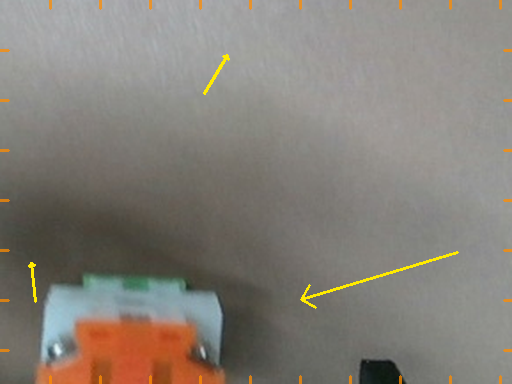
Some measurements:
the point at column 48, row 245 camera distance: 160 mm
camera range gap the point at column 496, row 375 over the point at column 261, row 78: 25 mm
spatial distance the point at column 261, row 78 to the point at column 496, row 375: 98 mm
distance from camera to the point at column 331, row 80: 164 mm
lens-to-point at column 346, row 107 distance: 166 mm
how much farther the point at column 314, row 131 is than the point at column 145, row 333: 28 mm
